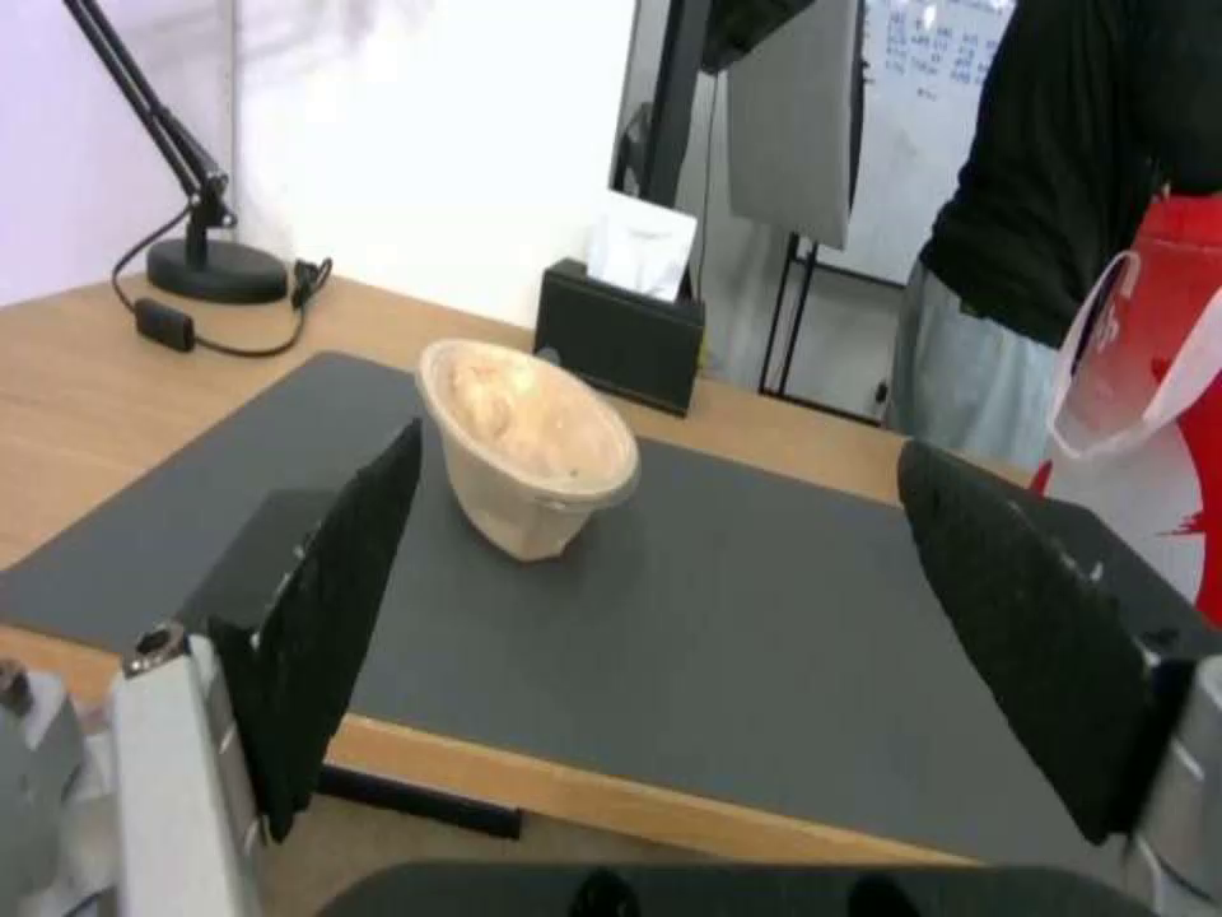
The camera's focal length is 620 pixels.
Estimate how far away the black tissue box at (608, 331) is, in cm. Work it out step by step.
Actual span ≈ 19.6 cm
Opposite edges: (540, 309), (698, 362)
Span in the image = √((698 - 540)² + (362 - 309)²) = 167 px
Depth = focal length · actual span / span in the image = 620 · 19.6 / 167 = 72.8 cm
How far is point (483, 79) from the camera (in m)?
0.851
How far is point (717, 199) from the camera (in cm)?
326.9
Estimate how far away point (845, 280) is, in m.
3.314
